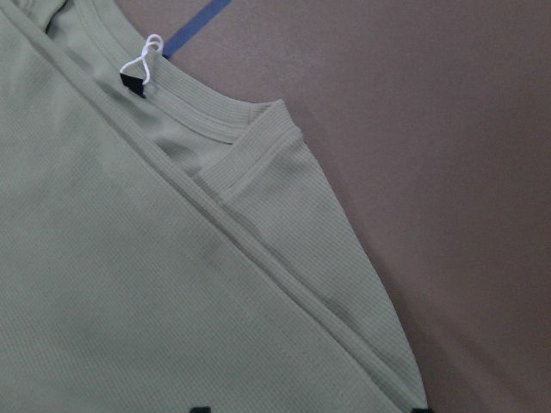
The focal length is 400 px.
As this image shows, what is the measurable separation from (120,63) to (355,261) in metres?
0.186

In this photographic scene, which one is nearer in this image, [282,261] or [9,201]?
[282,261]

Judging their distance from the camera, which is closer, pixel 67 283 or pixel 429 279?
pixel 429 279

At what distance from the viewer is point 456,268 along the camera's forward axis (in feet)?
0.643

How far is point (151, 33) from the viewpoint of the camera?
0.821 feet

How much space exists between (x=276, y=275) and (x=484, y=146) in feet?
0.414

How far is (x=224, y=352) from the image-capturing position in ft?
0.674

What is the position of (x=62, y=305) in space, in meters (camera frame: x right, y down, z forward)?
(-0.120, 0.057, 0.223)

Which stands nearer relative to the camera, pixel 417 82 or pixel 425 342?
pixel 425 342

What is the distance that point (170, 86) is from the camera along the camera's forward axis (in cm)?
23.8

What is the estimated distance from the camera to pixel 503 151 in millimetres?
203

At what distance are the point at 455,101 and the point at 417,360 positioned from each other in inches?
5.29

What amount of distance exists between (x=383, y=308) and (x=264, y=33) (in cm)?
17.0

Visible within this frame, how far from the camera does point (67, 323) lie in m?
0.221

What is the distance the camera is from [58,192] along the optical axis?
0.237m

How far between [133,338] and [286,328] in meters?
0.083

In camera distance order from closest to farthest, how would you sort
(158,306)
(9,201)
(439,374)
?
(439,374), (158,306), (9,201)

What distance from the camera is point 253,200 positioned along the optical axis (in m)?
0.217

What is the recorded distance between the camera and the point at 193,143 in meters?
0.230

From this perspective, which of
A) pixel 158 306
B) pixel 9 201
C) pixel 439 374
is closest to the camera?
pixel 439 374

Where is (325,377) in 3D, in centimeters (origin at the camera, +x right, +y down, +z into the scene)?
(2.3, 8.3, 19.2)

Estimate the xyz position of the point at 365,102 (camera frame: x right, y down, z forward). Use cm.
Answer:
(4.9, -5.7, 22.0)
